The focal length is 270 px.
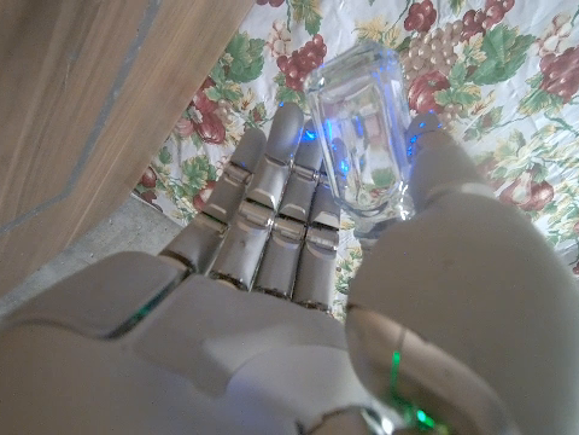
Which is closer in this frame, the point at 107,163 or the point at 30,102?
the point at 30,102

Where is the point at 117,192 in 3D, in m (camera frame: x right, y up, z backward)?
(-0.343, 0.045, -0.571)

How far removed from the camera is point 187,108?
557mm

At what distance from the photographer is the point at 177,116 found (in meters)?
0.545

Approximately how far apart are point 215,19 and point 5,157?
269mm

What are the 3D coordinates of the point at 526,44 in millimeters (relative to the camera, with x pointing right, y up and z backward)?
(363, 244, -396)

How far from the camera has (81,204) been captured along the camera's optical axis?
0.450 meters

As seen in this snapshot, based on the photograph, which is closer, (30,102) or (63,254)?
(30,102)

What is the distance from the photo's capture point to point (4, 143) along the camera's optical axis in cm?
21.7

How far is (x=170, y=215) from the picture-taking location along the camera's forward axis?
71.6 cm

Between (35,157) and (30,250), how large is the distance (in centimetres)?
22.9

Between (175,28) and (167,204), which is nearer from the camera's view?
(175,28)

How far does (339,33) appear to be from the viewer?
17.61 inches

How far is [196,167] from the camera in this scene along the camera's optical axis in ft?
2.051

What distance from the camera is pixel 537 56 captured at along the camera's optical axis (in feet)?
1.308

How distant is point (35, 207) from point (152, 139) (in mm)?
223

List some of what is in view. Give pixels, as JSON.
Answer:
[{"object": "clear faceted glass salt shaker", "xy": [366, 133]}]

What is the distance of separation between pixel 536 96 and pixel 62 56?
0.610 metres
